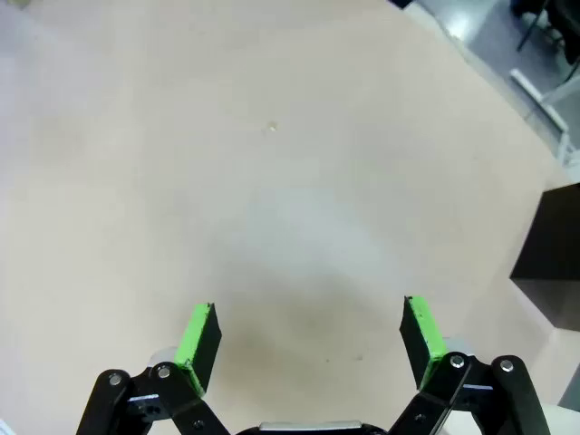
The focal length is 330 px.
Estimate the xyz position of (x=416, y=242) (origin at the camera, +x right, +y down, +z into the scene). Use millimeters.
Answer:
(104, 15, 260)

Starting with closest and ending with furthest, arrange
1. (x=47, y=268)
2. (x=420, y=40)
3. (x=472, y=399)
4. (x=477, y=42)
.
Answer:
1. (x=472, y=399)
2. (x=47, y=268)
3. (x=420, y=40)
4. (x=477, y=42)

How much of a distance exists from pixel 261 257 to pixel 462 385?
0.593 ft

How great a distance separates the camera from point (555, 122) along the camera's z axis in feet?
3.52

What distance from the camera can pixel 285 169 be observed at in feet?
0.83

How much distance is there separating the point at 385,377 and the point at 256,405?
0.354 ft

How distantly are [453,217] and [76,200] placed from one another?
0.32 metres

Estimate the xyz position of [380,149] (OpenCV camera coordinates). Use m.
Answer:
(0.074, -0.062, 0.263)

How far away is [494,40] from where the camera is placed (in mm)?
1100

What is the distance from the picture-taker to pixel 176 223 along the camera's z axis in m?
0.24

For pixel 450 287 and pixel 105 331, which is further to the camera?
pixel 450 287

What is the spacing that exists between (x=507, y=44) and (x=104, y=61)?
5.254 feet

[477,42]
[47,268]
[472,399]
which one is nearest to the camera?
[472,399]

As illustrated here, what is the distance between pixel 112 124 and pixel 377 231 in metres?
0.24

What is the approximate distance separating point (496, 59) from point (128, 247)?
150.1cm

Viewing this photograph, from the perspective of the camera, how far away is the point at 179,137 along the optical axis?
24.5cm

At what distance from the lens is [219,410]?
0.754 ft

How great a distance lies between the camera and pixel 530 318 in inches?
10.60

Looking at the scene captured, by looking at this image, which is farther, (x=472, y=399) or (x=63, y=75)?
(x=63, y=75)

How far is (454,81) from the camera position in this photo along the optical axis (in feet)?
0.92

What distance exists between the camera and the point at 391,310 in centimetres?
25.2

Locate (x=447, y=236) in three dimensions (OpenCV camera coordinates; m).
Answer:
(0.135, 0.010, 0.264)
